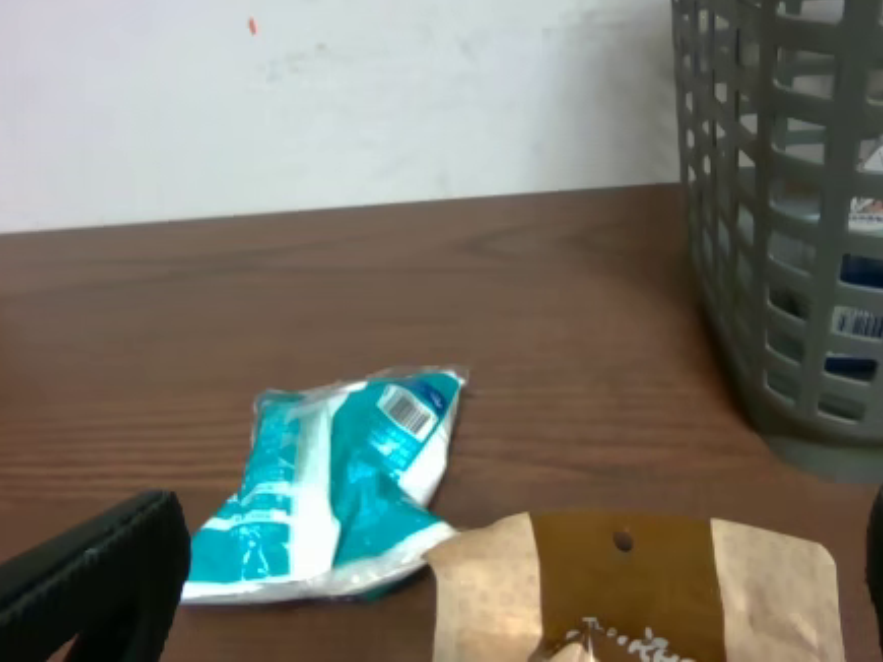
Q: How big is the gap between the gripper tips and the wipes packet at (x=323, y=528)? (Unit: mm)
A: about 187 mm
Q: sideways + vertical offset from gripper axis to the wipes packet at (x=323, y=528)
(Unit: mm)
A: 68 mm left, 124 mm down
